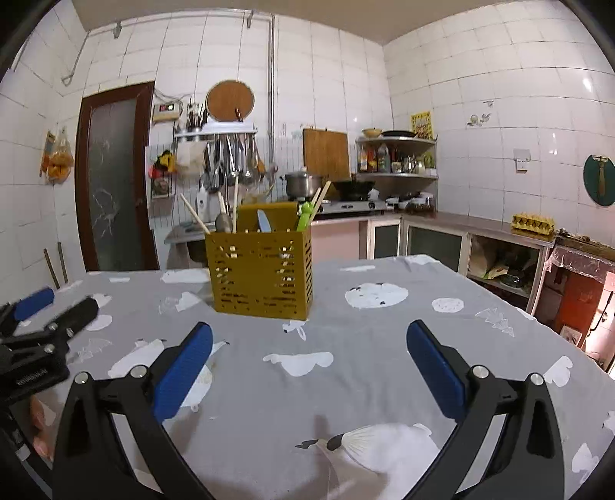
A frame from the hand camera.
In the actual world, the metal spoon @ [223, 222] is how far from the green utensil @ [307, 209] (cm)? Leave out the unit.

14.2

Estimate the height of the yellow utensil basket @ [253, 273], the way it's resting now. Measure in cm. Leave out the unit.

14.3

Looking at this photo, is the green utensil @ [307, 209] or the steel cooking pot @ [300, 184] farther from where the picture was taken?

steel cooking pot

